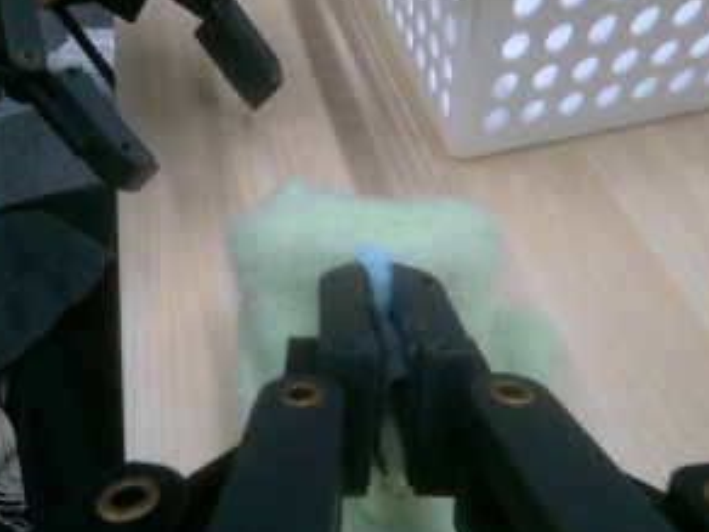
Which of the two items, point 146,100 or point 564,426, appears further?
point 146,100

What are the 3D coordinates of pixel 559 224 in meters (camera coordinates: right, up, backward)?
(0.076, 0.015, -0.202)

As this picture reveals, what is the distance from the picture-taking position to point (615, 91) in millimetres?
205

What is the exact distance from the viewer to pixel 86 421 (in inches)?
9.67

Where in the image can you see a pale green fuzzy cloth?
[362,239]

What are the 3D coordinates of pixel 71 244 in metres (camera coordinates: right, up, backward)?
(-0.161, 0.013, -0.291)

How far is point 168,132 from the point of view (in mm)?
237

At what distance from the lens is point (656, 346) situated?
0.571ft

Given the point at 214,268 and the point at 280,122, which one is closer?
the point at 214,268

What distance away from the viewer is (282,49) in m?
0.267

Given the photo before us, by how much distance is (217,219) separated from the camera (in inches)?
8.20

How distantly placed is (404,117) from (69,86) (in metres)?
0.135

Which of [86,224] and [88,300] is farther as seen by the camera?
[86,224]

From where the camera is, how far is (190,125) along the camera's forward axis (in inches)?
9.42

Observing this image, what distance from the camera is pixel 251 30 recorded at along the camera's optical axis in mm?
213

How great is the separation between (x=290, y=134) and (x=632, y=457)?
0.175 metres

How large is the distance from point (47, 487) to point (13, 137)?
1198 mm

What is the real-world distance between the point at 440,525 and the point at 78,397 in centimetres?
21.4
